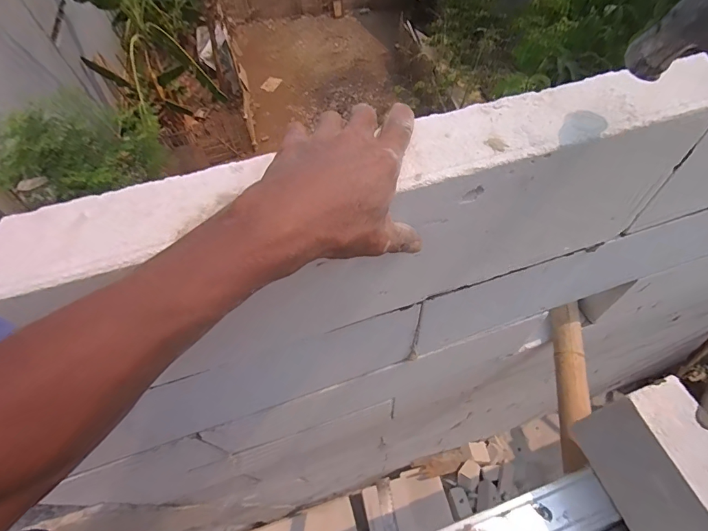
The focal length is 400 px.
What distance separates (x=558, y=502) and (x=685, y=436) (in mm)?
228

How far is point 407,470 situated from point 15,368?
6.985 feet

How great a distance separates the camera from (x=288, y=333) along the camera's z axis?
439 mm

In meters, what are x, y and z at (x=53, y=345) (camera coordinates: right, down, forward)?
(-0.148, 0.040, 0.212)

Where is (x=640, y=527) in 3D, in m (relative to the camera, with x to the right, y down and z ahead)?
(0.406, 0.369, 0.541)

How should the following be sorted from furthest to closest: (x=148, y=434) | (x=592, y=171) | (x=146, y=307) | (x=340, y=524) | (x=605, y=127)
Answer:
(x=340, y=524), (x=148, y=434), (x=592, y=171), (x=605, y=127), (x=146, y=307)

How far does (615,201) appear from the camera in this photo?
0.43 metres

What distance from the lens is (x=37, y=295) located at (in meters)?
0.28

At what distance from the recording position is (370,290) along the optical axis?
0.42 m

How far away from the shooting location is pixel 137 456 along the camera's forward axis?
0.60 metres

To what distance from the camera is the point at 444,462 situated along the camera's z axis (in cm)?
209.6

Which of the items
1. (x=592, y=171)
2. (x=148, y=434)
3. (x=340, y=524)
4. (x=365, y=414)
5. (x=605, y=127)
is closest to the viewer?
(x=605, y=127)

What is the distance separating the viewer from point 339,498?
2044mm

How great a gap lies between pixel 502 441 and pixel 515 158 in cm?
246.1

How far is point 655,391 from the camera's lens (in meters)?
0.47

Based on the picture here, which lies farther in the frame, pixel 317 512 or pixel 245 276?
pixel 317 512

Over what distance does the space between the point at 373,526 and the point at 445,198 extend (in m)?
1.95

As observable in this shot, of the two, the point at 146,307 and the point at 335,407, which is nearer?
the point at 146,307

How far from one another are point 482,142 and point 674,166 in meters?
0.24

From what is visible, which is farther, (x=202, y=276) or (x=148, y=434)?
(x=148, y=434)

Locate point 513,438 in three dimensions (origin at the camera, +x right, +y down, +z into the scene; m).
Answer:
(0.976, 1.049, 2.390)

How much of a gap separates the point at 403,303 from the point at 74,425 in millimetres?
321

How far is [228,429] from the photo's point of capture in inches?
24.76
